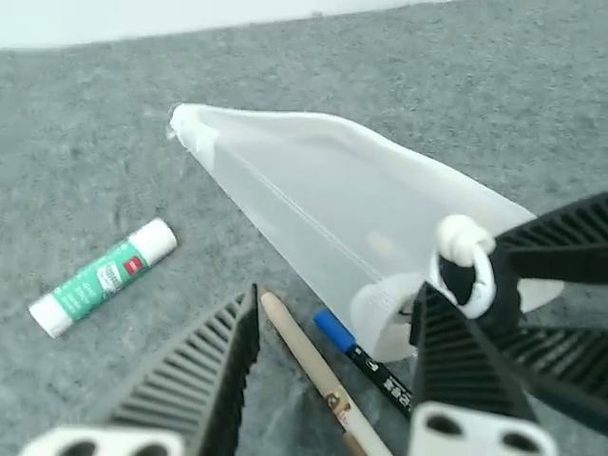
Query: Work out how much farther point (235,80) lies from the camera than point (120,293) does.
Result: Around 4.9in.
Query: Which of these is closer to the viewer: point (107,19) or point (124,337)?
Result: Point (124,337).
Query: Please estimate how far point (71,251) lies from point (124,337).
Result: Around 2.9in.
